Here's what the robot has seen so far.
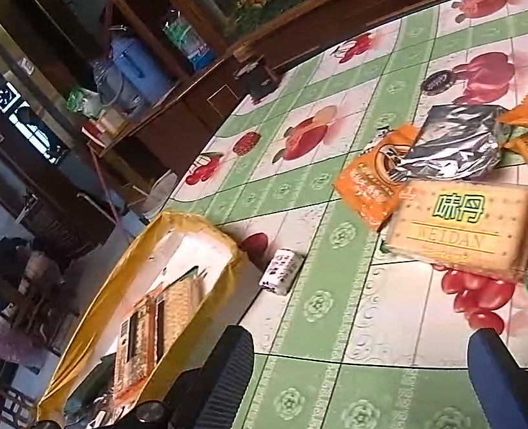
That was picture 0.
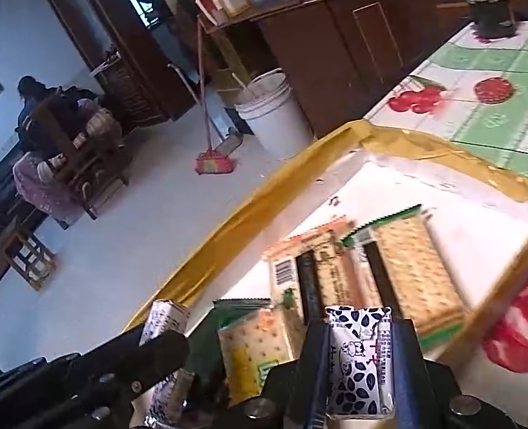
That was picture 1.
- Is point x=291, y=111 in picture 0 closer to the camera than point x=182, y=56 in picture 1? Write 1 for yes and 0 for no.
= 1
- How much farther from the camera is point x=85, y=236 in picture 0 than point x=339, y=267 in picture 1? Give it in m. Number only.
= 3.48
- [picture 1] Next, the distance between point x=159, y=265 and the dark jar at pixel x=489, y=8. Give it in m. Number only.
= 1.86
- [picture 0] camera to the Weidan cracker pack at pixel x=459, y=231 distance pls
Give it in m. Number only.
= 0.19
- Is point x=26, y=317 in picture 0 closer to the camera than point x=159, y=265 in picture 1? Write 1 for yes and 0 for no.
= 0
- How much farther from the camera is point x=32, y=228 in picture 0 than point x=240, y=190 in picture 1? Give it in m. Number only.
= 2.01
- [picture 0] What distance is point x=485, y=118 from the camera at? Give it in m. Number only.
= 0.23
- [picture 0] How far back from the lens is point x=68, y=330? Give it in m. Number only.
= 3.01
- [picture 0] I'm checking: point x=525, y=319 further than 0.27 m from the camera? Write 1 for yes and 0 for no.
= 0
